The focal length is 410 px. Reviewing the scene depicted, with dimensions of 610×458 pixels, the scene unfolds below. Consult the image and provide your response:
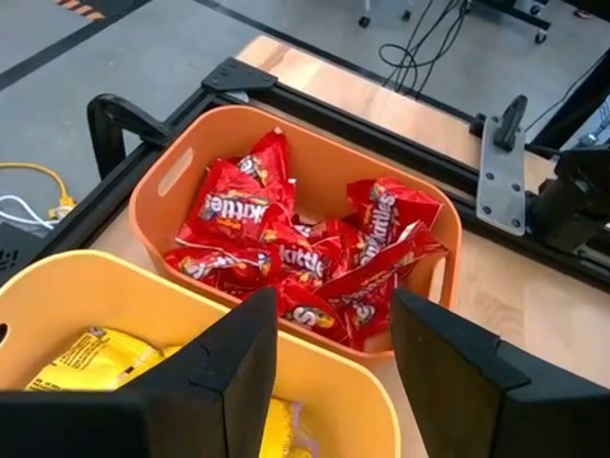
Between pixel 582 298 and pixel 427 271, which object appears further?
pixel 582 298

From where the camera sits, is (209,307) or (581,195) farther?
(581,195)

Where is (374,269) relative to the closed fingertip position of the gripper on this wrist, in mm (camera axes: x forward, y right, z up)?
(149, 33, -5)

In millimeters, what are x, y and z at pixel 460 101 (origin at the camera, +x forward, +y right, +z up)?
(2122, 801, 658)

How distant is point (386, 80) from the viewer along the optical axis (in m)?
2.09

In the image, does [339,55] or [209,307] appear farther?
[339,55]

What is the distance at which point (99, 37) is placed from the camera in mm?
1787

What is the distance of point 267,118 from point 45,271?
0.18 metres

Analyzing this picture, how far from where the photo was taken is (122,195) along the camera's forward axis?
318 mm

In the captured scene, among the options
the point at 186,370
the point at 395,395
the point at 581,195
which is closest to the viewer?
the point at 186,370

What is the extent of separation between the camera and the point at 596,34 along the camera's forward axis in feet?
10.30

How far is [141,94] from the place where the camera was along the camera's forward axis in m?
1.63

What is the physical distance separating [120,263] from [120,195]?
4.89 inches

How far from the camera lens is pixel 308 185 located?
340 mm

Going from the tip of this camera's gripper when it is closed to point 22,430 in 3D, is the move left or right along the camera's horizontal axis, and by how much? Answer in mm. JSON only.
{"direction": "left", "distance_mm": 35}

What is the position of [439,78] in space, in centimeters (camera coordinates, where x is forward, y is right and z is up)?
(221.3, 71.9, 80.9)

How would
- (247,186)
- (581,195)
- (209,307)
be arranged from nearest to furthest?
(209,307) < (247,186) < (581,195)

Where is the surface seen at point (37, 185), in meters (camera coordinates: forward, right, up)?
(1.284, -0.842, 0.138)

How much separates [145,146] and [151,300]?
0.17 meters

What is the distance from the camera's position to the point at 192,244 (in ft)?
1.02

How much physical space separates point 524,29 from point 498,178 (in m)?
3.10

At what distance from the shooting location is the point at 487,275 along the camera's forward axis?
372mm

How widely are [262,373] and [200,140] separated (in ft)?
0.82

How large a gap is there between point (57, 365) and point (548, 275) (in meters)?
0.41

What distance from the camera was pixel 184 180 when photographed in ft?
0.99

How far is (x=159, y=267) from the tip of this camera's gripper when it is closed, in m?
0.17

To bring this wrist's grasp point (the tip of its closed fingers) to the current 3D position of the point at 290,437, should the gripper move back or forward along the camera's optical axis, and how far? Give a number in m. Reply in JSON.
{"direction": "forward", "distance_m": 0.120}
